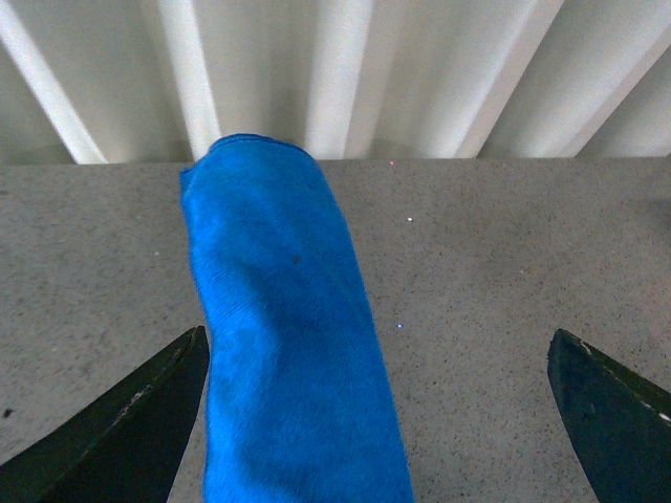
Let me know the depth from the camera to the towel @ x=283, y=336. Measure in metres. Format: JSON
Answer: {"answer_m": 0.250}
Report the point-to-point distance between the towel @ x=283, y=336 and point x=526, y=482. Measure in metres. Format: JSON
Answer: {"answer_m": 0.272}
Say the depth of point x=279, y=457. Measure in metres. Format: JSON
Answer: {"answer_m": 0.220}
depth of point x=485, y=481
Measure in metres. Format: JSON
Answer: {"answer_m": 0.358}
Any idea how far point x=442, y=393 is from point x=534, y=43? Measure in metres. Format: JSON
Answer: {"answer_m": 0.365}
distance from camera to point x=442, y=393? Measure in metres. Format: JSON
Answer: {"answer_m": 0.395}
